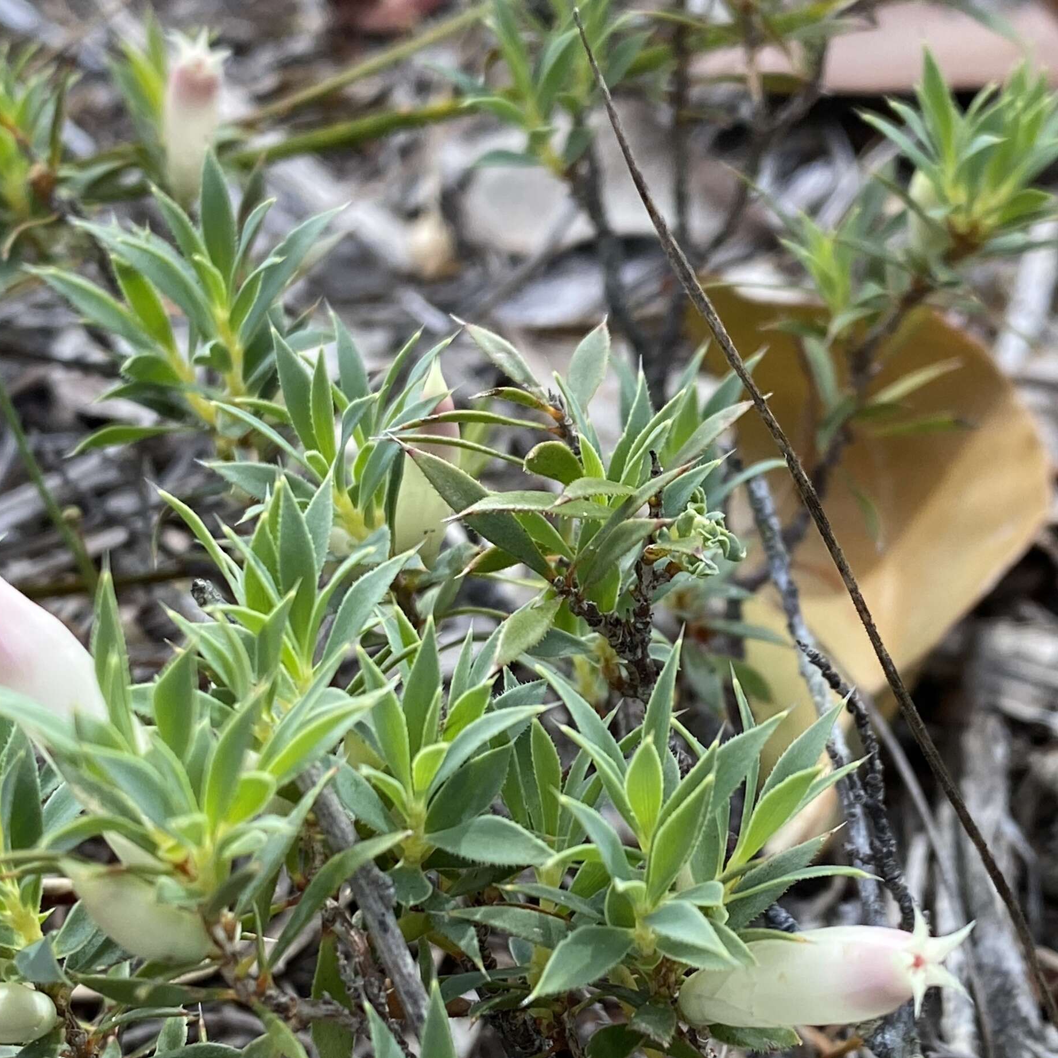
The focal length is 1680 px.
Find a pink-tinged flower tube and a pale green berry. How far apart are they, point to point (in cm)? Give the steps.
Pink-tinged flower tube: at (824, 979), depth ≈ 10.3 cm
Pale green berry: at (7, 1013), depth ≈ 10.6 cm
Difference across the image ≈ 5.1 cm
Depth difference = 10.6 − 10.3 = 0.3 cm
Distance = √(difference across the image² + depth difference²) = √(5.1² + 0.3²) = 5.1 cm
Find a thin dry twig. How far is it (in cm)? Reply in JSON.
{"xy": [381, 925], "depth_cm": 10.1}
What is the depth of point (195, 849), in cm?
9.5
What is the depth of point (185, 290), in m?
0.137
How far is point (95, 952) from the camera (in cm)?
11.1
